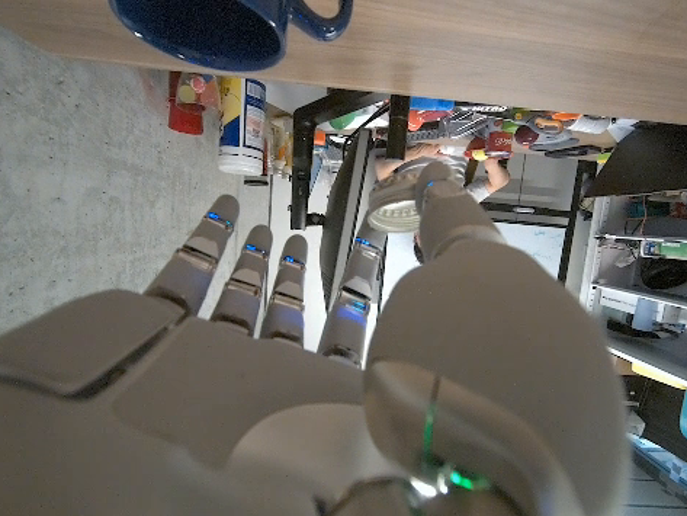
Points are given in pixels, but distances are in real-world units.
the spot at pixel column 469, row 63 to the spot at pixel column 652, row 210 straight line - 239.4 cm
3D distance between the spot at pixel column 74, row 288 and the spot at pixel column 604, row 218 - 274.7 cm
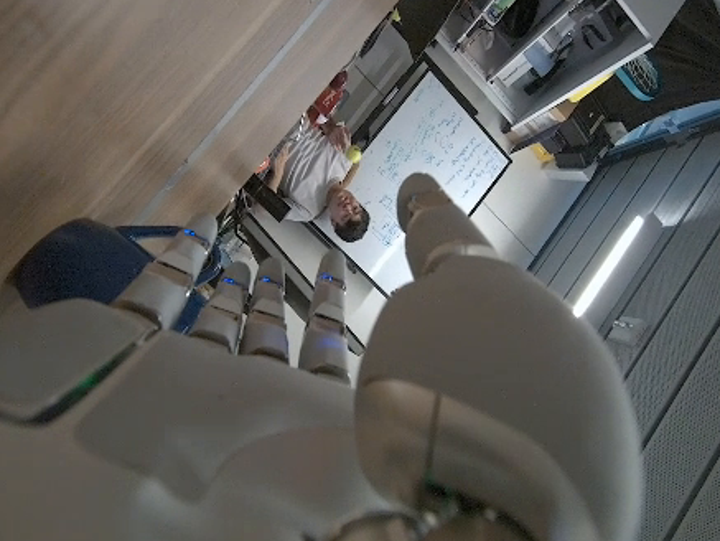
the spot at pixel column 659, row 188 to the cup near column 78, row 263 straight line - 284.7 cm
3D distance between the spot at pixel column 613, row 55 and the spot at pixel column 509, row 112 - 72.3 cm
